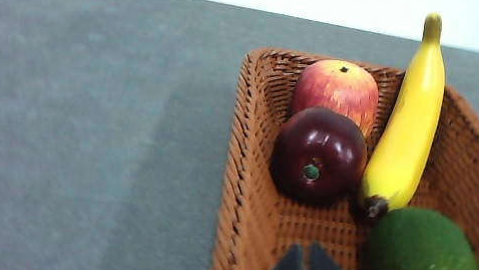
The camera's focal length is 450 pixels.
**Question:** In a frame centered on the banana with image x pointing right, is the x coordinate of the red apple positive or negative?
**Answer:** Negative

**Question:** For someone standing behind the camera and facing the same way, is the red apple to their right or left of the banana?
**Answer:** Left

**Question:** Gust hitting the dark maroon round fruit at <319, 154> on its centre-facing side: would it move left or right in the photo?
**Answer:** Right

